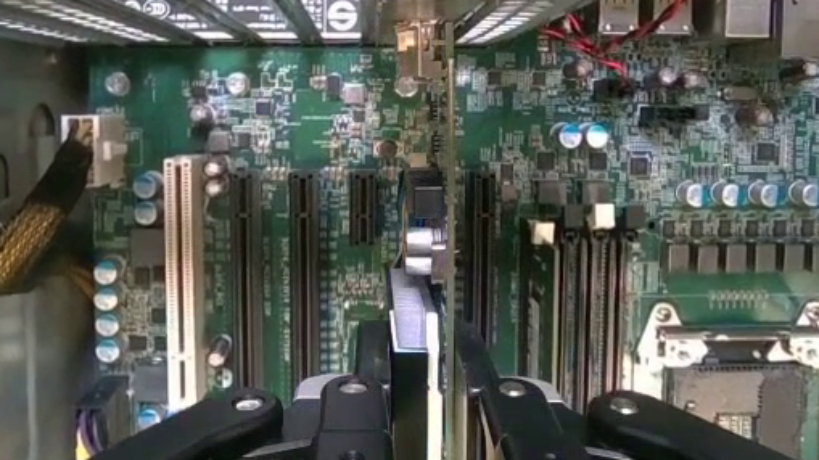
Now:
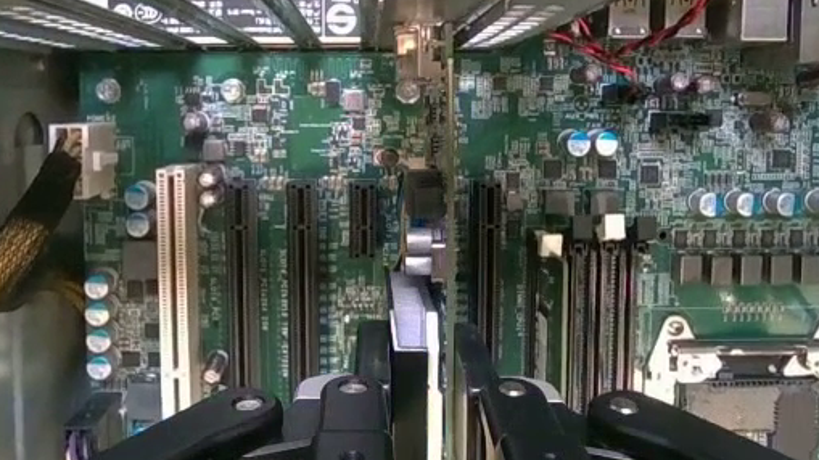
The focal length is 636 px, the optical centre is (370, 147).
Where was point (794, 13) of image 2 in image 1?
[776, 11]
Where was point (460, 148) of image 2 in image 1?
[457, 140]
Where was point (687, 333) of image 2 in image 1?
[675, 320]
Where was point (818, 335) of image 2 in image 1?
[800, 322]
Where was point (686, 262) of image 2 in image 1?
[674, 251]
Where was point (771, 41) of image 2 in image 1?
[754, 37]
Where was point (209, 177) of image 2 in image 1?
[215, 167]
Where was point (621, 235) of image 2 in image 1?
[611, 224]
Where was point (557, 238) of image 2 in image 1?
[549, 227]
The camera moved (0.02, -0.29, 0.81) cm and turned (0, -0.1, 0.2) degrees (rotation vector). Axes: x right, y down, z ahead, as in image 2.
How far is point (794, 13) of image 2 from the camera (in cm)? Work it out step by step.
Same point in image 1: (776, 11)
Lens distortion: small
With the camera's turn undone = (776, 11) rotated by (0, 0.1, -0.2) degrees = (777, 9)
Parallax in x = 777 - 794 = -17 px
Pixels from centre = 777 - 370 = 407 px
Depth = (focal length * move right - pixels from centre * move ahead) / parallax = (636 * 0.02 - 407 * 0.81) / (-17) = (12.72 - 329.67) / (-17) = -316.95 / (-17) = 18.6 cm
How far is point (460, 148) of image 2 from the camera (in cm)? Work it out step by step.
Same point in image 1: (457, 140)
Lens distortion: small
With the camera's turn undone = (457, 140) rotated by (0, 0.1, -0.2) degrees = (458, 140)
Parallax in y = 140 - 148 = -8 px, too small to triangulate
Depth by eye ~ 21.4 cm
